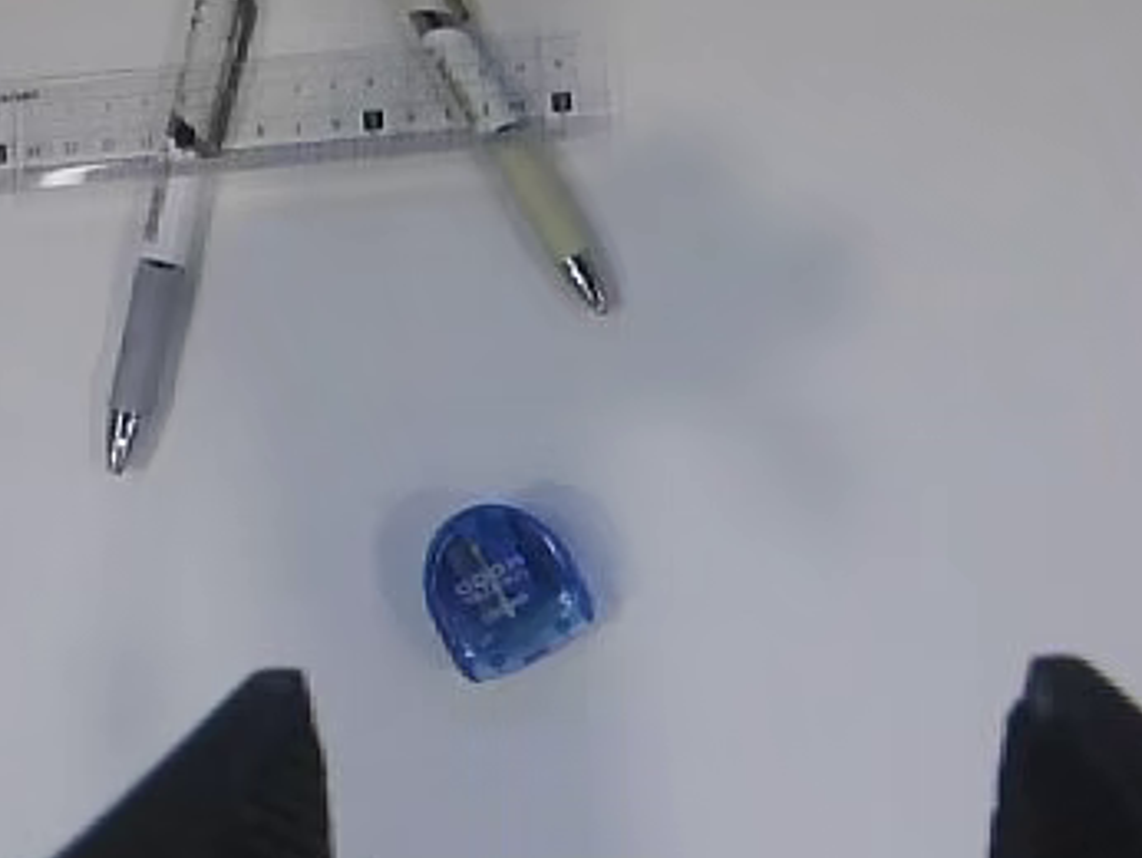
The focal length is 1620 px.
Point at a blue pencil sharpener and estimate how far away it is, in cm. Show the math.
Location: (509, 598)
Edge pixels: (463, 511), (537, 659)
Size in the image = sqrt((537 - 463)**2 + (659 - 511)**2) = 165 px
Physical size ~ 4.0 cm
Depth = focal length * physical size / size in the image = 1620 * 4.0 / 165 = 39.3 cm
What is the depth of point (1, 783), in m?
0.410
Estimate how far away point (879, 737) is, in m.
0.399
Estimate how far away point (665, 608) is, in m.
0.407
